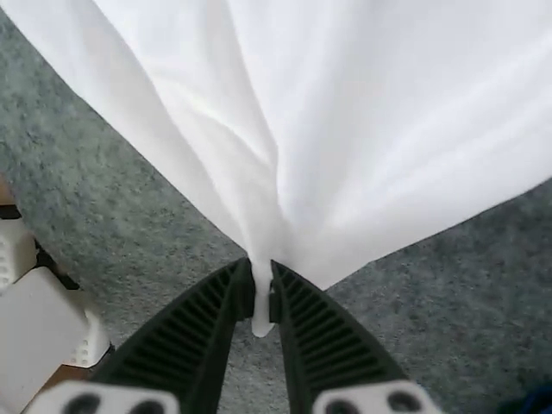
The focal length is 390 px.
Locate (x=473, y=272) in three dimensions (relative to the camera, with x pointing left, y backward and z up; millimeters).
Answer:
(-72, -149, -25)

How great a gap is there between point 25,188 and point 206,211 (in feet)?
0.304

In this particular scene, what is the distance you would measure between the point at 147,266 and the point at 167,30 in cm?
10.5

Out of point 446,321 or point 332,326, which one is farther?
point 446,321

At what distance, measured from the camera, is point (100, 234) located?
0.586 feet

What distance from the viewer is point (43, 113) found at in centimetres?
16.0

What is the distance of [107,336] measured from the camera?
0.222 m

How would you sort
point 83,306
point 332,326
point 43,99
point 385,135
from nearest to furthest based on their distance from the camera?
point 332,326 → point 385,135 → point 43,99 → point 83,306

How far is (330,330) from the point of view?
9.8 cm

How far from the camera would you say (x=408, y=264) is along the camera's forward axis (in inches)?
6.07

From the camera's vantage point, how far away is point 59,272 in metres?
0.194

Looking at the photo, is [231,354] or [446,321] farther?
[231,354]

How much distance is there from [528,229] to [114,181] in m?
0.160

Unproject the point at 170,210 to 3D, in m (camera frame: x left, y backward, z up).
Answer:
(0.048, -0.165, -0.001)

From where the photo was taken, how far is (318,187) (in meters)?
0.135

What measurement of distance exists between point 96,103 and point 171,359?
4.24 inches

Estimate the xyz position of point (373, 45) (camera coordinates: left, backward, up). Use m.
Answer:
(-0.026, -0.111, 0.046)

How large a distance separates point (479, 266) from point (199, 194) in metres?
0.110

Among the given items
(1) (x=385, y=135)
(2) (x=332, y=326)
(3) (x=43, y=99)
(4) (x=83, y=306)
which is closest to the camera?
(2) (x=332, y=326)

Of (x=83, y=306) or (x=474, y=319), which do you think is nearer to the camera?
(x=474, y=319)

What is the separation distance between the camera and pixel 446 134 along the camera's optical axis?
4.69 inches

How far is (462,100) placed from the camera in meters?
0.115

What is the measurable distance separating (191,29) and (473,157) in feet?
0.318
